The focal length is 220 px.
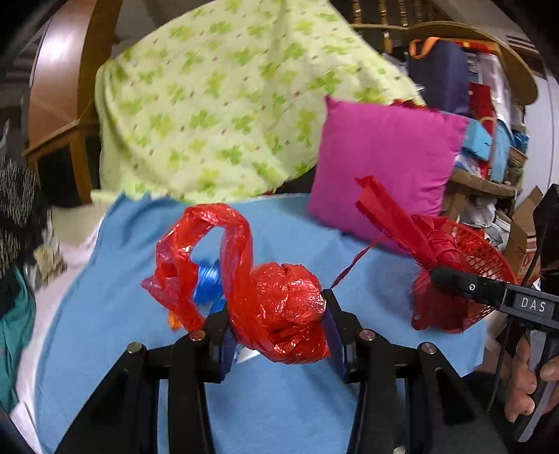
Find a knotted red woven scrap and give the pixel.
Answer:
(402, 223)

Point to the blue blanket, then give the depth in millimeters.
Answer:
(104, 314), 295 millimeters

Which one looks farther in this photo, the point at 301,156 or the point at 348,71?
the point at 301,156

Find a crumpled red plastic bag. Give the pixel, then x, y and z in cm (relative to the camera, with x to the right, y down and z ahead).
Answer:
[279,308], at (0.0, 3.3, 10.1)

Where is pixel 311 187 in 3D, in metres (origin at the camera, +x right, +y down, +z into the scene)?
(0.140, -0.232, 0.918)

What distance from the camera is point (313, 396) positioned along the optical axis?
0.706 ft

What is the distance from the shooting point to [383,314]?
1.083 ft

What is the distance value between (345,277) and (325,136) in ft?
1.256

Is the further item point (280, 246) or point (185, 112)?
point (185, 112)

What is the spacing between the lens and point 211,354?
0.070 metres

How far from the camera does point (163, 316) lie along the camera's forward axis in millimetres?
320

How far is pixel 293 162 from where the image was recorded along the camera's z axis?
0.899m

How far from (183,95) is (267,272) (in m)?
1.050

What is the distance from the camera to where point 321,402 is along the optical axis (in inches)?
8.21

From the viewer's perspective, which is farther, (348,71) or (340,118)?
(348,71)

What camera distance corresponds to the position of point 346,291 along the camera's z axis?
384mm

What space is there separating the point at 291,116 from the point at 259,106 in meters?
0.224

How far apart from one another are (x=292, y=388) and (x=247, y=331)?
0.203 metres

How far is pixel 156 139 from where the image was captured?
765 mm

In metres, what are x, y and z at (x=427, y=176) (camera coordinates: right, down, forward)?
(0.316, -0.135, 0.364)
